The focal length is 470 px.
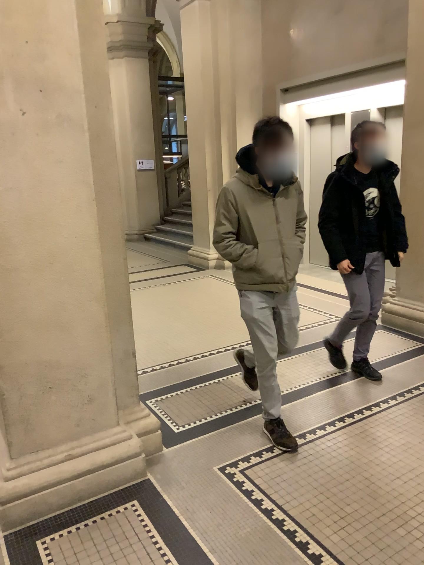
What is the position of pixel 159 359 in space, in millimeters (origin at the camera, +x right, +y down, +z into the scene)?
(-442, 710, 3984)

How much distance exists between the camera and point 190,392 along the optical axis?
11.1 ft

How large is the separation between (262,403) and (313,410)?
436 millimetres

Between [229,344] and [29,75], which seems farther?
[229,344]

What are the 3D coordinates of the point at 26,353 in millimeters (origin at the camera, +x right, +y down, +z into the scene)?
(-854, 356, 2170)

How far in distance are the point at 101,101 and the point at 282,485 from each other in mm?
2072

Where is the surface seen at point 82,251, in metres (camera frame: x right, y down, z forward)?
(-0.62, -0.12, 2.24)

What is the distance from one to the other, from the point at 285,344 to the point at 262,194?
0.93 metres

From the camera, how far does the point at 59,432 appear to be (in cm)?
233

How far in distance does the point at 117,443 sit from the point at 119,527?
42cm

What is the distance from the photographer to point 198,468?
254cm

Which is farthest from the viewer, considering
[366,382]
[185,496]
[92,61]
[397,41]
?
[397,41]

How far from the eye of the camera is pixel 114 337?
2533mm

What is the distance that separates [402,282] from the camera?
174 inches

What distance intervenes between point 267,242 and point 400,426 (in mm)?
1403

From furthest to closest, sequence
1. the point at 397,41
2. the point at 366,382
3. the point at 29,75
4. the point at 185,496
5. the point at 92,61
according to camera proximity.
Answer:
the point at 397,41 → the point at 366,382 → the point at 185,496 → the point at 92,61 → the point at 29,75

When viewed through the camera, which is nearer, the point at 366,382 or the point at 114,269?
the point at 114,269

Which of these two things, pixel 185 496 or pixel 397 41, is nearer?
pixel 185 496

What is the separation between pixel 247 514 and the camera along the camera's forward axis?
85.7 inches

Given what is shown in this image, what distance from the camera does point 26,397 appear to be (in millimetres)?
2213

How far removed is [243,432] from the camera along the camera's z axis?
286cm

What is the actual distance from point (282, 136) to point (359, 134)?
1012 millimetres

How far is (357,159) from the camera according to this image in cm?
320
